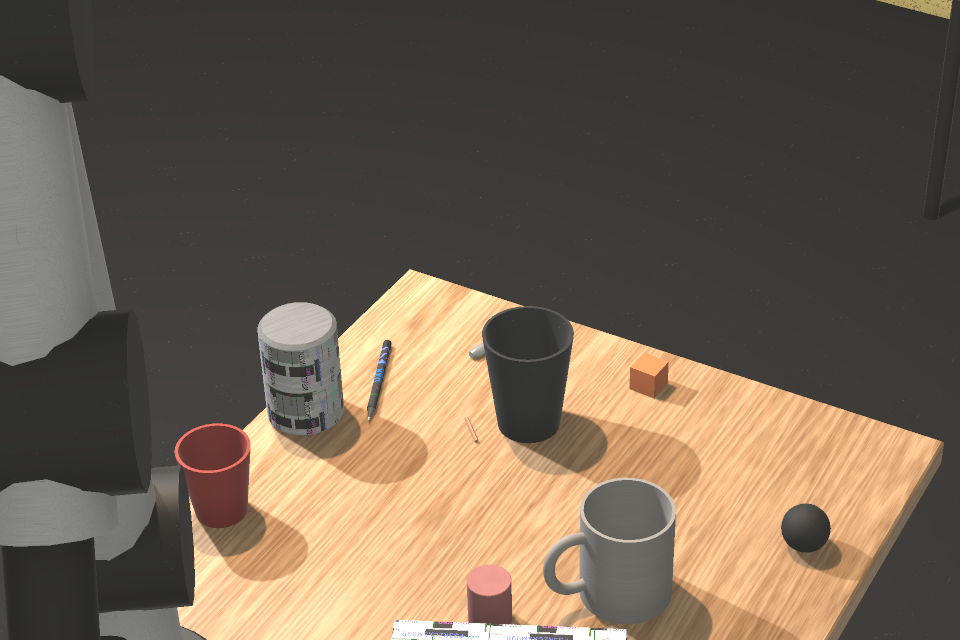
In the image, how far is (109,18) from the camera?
4.074 meters

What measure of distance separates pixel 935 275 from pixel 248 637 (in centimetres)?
194.1

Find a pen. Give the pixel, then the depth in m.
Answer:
(378, 378), 1.868 m

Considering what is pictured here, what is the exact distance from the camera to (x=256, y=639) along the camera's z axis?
63.08 inches

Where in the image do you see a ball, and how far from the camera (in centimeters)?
(805,528), 164.3 centimeters

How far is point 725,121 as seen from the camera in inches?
144.51

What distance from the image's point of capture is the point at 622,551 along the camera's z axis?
1556 mm

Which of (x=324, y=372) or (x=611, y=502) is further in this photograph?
(x=324, y=372)

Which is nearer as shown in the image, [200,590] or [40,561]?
[40,561]

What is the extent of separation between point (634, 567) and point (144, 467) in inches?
23.16

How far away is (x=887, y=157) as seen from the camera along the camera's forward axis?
11.654 ft

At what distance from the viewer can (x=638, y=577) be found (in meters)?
1.574

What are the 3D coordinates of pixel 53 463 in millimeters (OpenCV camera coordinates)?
(-235, 79, 1045)

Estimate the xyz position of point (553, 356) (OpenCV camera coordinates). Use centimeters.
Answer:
(6.7, 3.3, 172.7)

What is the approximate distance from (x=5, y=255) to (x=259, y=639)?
0.648 meters

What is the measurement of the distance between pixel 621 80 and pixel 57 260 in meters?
2.842

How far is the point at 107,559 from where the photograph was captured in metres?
1.377

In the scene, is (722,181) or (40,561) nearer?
(40,561)

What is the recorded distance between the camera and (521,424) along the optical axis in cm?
178.0
